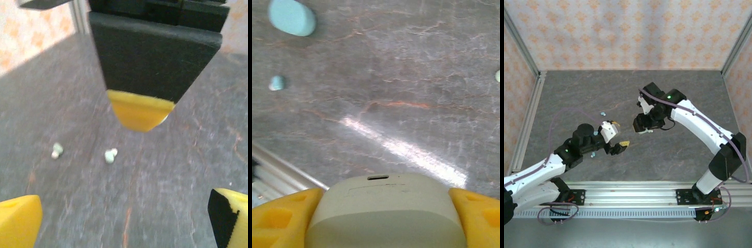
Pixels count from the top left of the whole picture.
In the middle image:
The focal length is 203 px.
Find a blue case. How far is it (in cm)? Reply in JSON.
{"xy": [292, 16], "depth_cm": 25.5}
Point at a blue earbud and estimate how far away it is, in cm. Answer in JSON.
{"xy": [276, 82], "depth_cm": 30.3}
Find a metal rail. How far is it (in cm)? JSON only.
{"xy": [266, 155], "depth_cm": 36.4}
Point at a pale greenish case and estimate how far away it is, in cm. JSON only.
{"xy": [385, 199], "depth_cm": 7.3}
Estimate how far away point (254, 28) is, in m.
0.31
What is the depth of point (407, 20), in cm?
23.7
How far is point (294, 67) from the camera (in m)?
0.30
